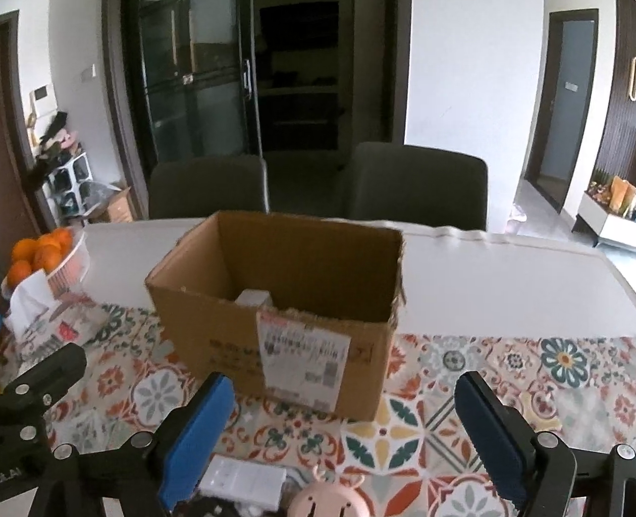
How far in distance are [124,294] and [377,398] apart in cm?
48.2

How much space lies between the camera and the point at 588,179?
1822mm

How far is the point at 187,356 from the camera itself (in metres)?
0.317

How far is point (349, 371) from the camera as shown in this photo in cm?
24.4

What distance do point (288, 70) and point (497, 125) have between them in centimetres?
242.2

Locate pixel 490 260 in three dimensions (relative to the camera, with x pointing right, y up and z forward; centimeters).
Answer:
(32.5, 0.3, 52.4)

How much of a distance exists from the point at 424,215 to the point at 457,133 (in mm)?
758

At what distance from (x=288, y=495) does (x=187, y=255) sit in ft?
0.910

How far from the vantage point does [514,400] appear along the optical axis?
11.58 inches

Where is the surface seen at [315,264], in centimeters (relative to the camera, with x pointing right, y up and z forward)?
(-0.3, -0.7, 37.6)

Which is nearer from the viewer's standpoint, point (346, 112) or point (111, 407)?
point (111, 407)

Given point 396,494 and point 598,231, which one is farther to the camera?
point 598,231

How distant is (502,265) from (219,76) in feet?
4.994

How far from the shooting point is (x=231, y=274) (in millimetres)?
425

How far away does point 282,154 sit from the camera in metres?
3.363

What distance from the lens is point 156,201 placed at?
0.769 m

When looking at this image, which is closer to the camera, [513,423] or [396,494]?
[513,423]

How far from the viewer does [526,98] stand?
41.54 inches

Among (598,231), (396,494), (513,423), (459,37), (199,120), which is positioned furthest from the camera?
(598,231)

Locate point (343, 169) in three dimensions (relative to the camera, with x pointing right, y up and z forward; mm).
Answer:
(138, 509, 1720)

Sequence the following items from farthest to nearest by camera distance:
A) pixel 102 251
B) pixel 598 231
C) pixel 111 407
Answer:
pixel 598 231 → pixel 102 251 → pixel 111 407

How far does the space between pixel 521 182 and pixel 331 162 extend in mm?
2165

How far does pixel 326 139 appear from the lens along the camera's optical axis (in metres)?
3.203
